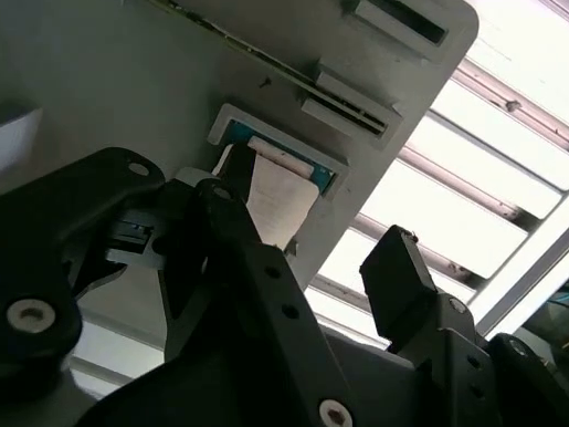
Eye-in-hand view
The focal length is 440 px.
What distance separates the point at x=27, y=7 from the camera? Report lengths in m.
Roughly 0.166 m from the viewpoint.
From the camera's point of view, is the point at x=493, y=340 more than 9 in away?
no
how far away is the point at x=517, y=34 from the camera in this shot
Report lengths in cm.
Somewhere near 17.3 cm.
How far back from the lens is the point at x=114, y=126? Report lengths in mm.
Approximately 185 mm.
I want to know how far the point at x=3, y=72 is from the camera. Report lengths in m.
0.176 m or so.
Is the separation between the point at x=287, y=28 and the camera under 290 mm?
yes
